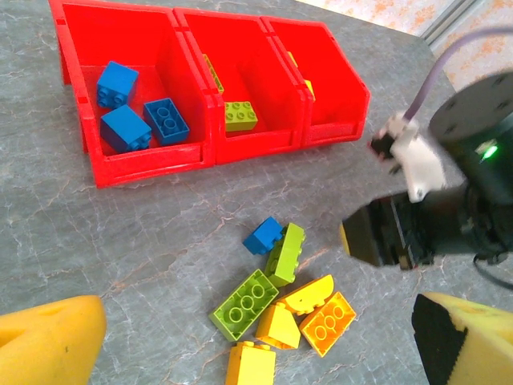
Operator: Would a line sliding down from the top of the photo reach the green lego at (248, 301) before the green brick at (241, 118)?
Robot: no
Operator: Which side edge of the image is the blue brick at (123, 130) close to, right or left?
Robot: left
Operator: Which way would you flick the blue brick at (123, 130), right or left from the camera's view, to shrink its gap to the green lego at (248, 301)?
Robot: right
